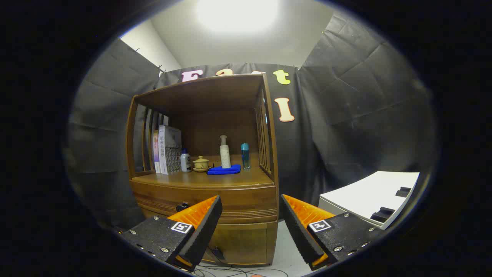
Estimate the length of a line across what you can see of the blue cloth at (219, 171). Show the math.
Actual size ≈ 14.9 cm
Endpoints: (206, 173), (240, 168)
Apparent size = sqrt((240 - 206)^2 + (173 - 168)^2) = 34 px
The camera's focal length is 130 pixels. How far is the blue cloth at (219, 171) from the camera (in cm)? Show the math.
Depth = focal length * actual size / apparent size = 130 * 14.9 / 34 = 57.0 cm
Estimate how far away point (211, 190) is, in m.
0.315
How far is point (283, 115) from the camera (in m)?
1.195
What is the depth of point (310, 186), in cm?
110.9
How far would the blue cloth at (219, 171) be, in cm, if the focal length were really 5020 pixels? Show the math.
Depth = focal length * actual size / apparent size = 5020 * 14.9 / 34 = 2199.9 cm
